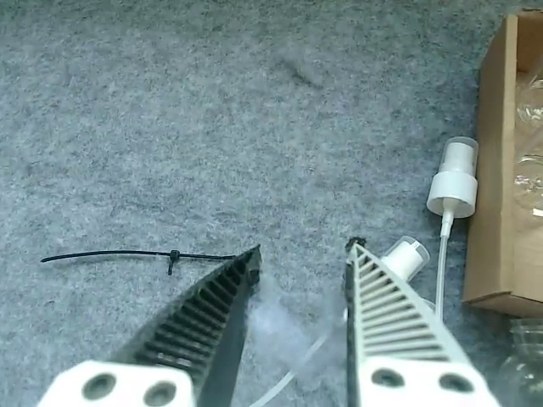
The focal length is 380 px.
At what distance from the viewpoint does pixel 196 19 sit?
275 mm

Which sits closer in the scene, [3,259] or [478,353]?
[478,353]

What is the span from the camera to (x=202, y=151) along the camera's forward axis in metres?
0.238

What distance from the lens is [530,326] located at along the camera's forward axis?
0.546 ft

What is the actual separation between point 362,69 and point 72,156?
194mm

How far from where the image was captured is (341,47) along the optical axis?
255mm

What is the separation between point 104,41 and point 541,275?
0.309 m

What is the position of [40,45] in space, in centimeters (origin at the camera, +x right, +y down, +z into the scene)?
(-16.9, -11.5, 28.0)

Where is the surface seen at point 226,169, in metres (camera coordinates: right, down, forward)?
(-0.027, -0.020, 0.232)

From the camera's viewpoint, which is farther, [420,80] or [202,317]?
[420,80]

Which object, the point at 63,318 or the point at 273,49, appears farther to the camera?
the point at 273,49

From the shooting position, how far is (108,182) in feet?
0.775

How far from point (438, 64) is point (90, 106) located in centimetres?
22.9

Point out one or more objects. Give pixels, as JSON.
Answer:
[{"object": "black cable tie", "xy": [128, 253]}]

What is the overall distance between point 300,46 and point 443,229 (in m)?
0.151

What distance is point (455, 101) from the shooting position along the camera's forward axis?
0.768 ft

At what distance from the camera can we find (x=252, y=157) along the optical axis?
0.766ft

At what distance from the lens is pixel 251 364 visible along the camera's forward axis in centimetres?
19.3
